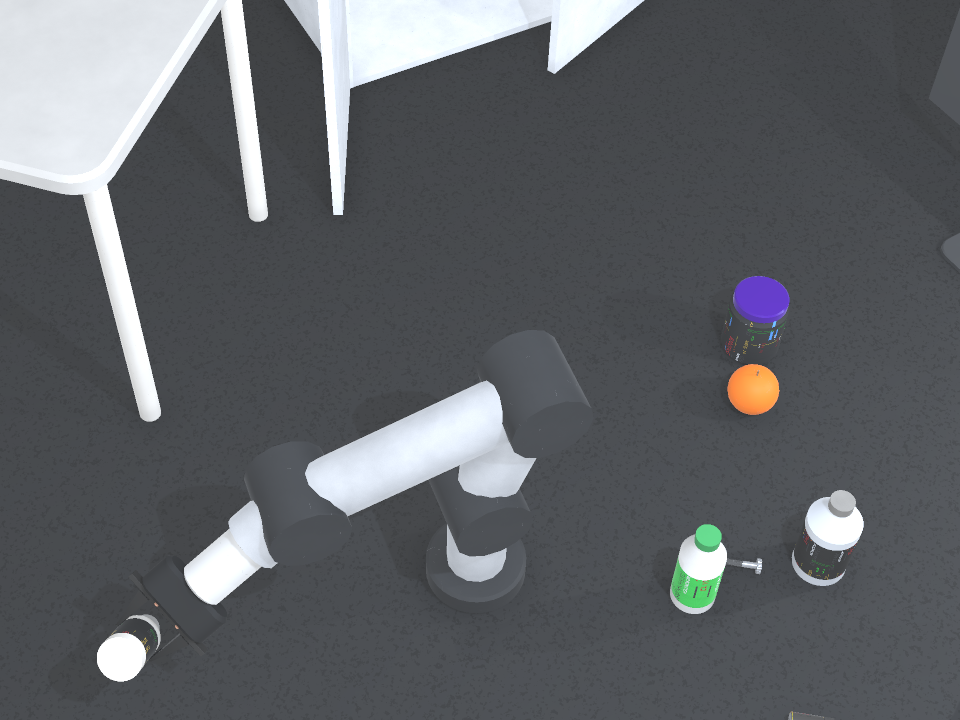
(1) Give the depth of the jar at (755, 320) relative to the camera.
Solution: 6.6 feet, roughly.
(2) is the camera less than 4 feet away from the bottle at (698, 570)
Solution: No.
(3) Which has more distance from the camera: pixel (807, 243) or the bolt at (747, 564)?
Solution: I think pixel (807, 243).
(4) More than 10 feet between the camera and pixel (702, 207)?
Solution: No.
